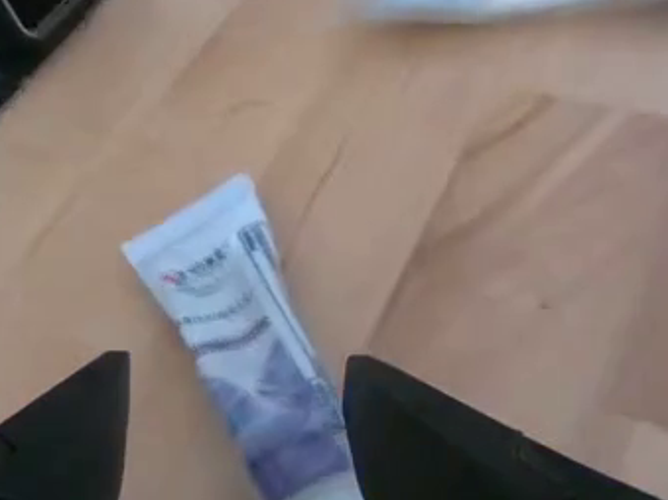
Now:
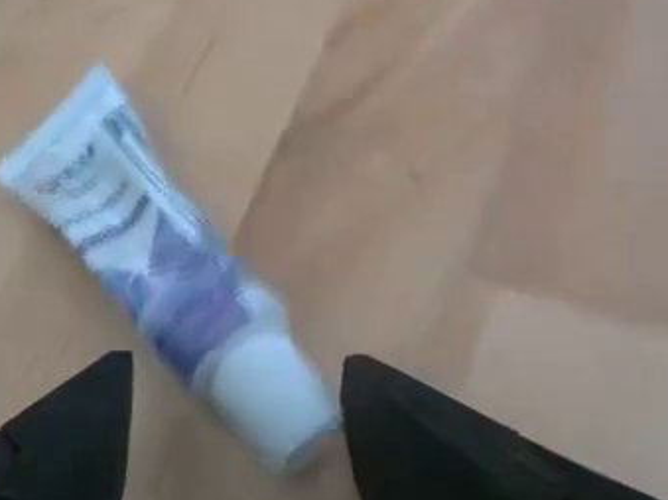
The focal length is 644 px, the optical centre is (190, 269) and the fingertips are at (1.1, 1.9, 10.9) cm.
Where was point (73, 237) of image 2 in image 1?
[189, 337]
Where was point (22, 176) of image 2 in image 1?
[149, 261]
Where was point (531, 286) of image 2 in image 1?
out of view
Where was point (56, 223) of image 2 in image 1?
[175, 318]
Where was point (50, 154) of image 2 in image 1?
[178, 250]
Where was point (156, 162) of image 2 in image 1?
[282, 286]
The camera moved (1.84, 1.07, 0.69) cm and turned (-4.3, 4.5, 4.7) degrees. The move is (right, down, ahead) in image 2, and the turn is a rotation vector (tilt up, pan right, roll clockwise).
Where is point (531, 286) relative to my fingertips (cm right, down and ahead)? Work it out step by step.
In image 1: out of view, so can't triangulate
Depth ≈ 11.7 cm
Right of the camera = (x - centre x) · depth / focal length = (531 - 190) · 11.7 / 644 = 6.2 cm
Down from the camera = (y - centre y) · depth / focal length = (286 - 269) · 11.7 / 644 = 0.3 cm
From the fingertips = (right, down, depth) - fingertips = (6.2, 0.3, 11.7) - (1.1, 1.9, 10.9) = (5.1, -1.6, 0.8) cm
If I closed now, would that point be between the fingertips? no
